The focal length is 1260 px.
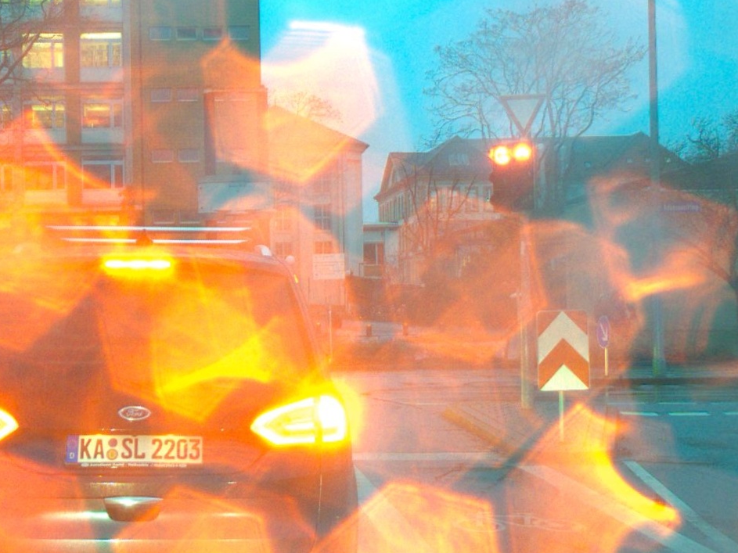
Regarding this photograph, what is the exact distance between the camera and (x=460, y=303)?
1278cm

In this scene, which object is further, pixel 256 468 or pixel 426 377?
pixel 426 377

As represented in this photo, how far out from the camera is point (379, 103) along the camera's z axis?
1591 centimetres

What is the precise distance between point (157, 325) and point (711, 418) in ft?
29.2

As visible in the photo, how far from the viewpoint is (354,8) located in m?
15.7

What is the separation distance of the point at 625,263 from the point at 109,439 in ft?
39.0

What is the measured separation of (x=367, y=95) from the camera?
52.3 ft

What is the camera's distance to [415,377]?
1283 cm

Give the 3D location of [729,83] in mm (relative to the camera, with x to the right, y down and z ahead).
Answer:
(3407, -1749, 12475)

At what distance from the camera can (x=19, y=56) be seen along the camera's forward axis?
12389 mm

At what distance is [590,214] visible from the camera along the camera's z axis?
15.8m

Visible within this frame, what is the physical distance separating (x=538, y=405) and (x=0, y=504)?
8.75 m

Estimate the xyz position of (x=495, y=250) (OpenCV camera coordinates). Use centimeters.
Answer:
(124, -24, 1279)

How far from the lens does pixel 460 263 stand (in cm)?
1285

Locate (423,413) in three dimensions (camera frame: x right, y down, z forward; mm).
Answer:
(543, 1311, 12800)

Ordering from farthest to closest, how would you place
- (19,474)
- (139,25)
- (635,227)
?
(635,227) > (139,25) > (19,474)

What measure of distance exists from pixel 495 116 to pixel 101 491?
8.82 meters

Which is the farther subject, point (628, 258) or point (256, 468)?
point (628, 258)

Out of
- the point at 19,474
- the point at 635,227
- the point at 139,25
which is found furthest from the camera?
the point at 635,227

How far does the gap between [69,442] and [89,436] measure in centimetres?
8

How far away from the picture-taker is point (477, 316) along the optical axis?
1281cm

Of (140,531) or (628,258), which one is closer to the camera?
(140,531)

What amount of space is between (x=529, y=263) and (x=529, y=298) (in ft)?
1.10
